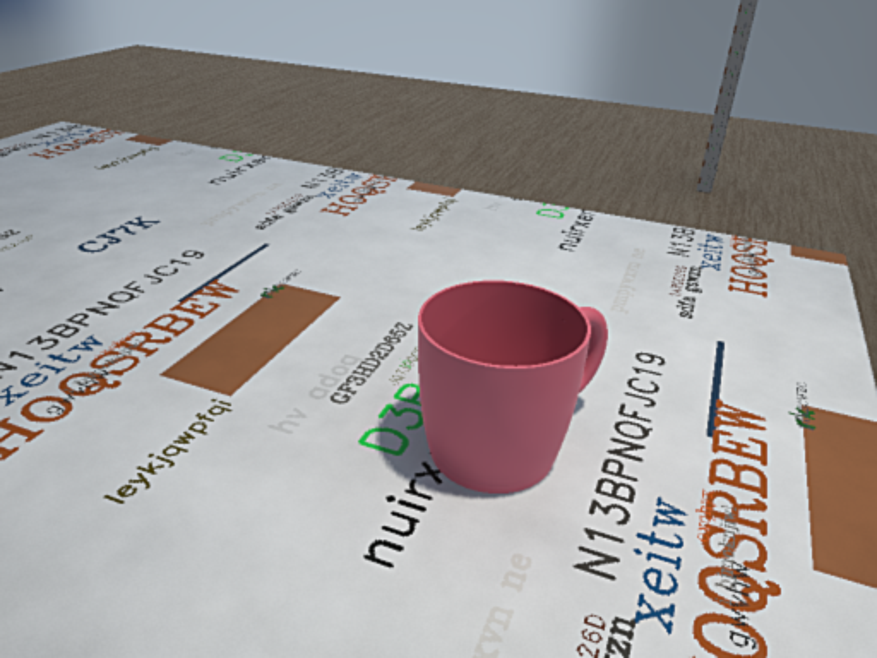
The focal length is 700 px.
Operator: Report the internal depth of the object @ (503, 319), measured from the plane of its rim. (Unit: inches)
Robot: 2.7 inches.
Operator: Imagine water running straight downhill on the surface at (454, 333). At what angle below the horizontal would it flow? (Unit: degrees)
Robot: 87°.
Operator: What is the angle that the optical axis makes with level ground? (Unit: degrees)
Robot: 31°.
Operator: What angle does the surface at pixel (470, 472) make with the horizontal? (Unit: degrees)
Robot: 79°.
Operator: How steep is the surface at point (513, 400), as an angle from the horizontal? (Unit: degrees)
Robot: 89°.
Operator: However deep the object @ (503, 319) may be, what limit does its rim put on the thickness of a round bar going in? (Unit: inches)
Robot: 2.9 inches.
